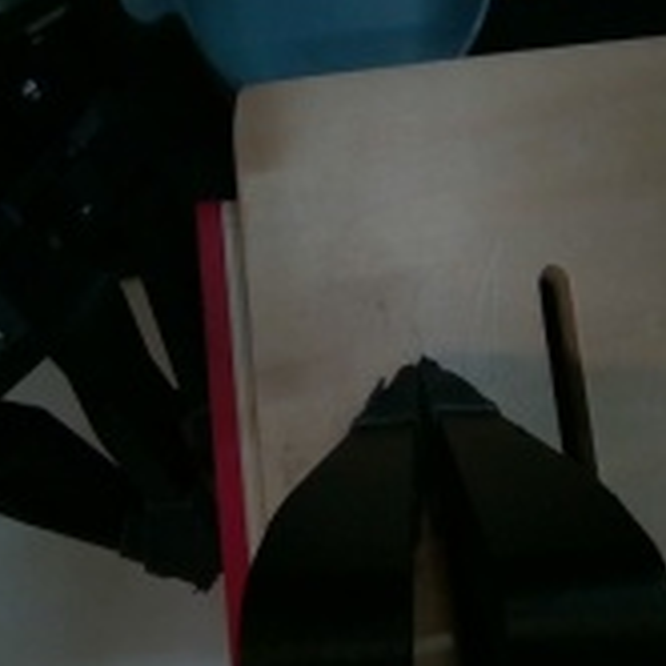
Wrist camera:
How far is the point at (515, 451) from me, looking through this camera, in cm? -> Around 9.8 cm.
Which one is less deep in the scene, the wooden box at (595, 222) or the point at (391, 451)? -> The point at (391, 451).
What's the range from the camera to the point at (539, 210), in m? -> Around 0.145 m.
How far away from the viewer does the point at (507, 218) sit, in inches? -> Around 5.7 in.
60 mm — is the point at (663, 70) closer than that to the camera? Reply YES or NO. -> NO.
